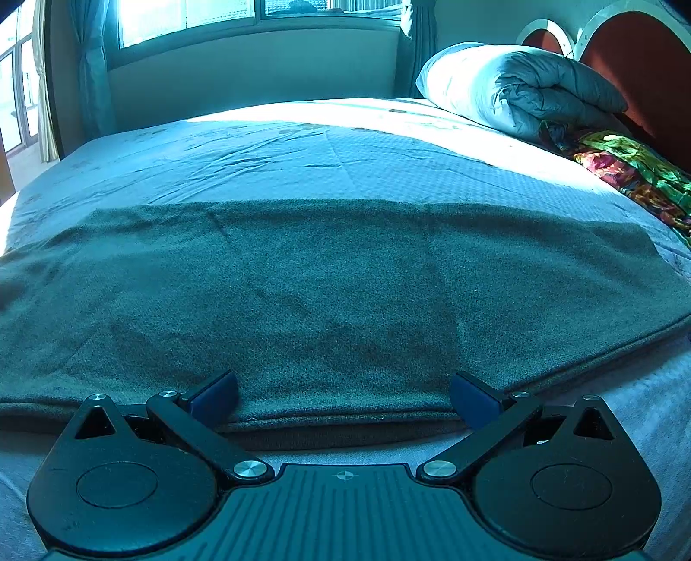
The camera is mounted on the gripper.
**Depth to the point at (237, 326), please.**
approximately 16.1 cm

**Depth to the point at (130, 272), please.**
approximately 19.0 cm

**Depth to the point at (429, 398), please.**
approximately 13.6 cm

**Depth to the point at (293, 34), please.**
approximately 120.2 cm

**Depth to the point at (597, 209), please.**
approximately 31.3 cm

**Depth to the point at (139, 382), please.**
approximately 13.0 cm

